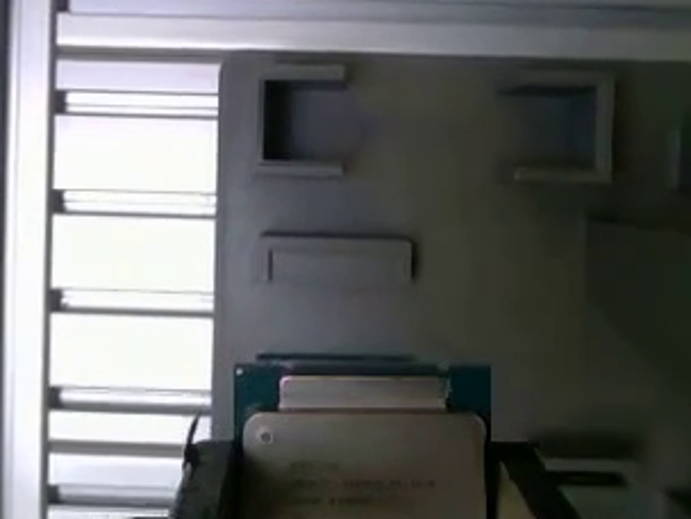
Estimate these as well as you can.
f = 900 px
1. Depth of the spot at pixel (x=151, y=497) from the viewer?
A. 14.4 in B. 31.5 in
A. 14.4 in
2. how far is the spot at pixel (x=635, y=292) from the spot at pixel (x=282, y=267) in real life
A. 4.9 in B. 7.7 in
A. 4.9 in
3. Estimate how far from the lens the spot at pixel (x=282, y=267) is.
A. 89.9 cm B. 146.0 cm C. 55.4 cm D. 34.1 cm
D. 34.1 cm
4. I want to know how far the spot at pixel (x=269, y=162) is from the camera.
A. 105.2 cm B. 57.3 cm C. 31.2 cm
C. 31.2 cm
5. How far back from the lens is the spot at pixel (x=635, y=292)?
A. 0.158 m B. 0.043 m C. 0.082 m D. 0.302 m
D. 0.302 m
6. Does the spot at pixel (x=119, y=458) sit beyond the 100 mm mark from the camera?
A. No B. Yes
B. Yes
